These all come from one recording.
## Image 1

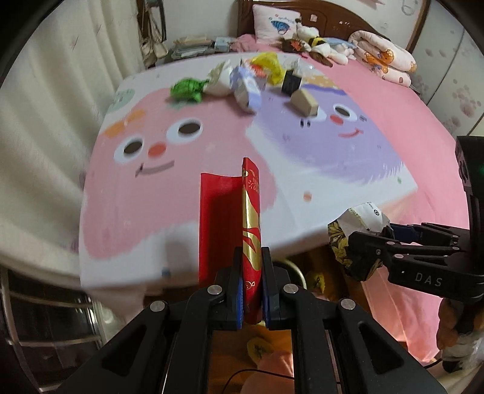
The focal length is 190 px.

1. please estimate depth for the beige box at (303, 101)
Around 32.2 cm
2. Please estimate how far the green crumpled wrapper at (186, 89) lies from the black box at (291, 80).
Around 23.3 cm
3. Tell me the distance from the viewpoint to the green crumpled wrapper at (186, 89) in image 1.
Around 33.0 cm
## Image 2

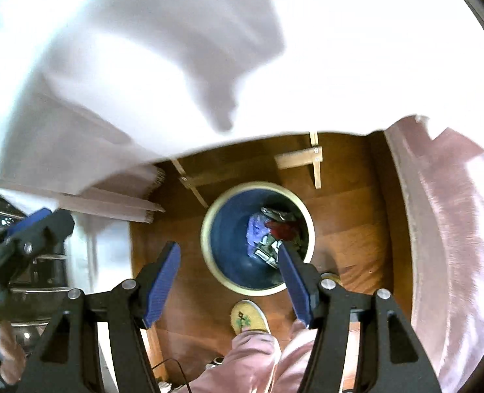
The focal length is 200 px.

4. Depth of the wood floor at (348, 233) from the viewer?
Around 56.3 cm
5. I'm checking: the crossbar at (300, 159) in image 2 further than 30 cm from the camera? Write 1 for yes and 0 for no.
1
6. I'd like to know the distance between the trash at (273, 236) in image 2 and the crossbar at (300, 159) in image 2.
Around 24.0 cm
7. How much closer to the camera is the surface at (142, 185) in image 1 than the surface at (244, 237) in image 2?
34.2 cm
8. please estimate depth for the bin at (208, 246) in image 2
Around 43.2 cm
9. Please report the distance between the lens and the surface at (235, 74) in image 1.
Around 31.3 cm
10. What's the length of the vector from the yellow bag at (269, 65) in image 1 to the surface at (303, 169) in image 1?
Around 30.1 cm
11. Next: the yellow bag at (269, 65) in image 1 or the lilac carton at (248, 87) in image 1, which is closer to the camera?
The lilac carton
